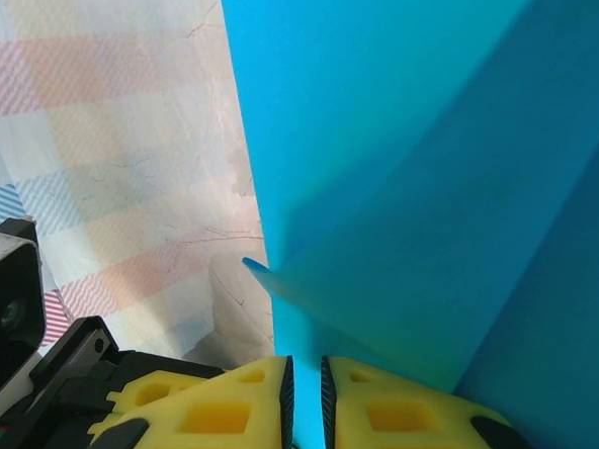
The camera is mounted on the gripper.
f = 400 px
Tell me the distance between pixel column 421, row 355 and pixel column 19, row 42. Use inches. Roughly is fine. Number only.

10

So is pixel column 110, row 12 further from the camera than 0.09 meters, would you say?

Yes.

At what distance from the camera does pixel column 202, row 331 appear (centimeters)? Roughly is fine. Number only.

17

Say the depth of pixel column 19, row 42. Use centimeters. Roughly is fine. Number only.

22

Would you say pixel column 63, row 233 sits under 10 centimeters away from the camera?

No.

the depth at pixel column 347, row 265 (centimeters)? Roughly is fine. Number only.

8

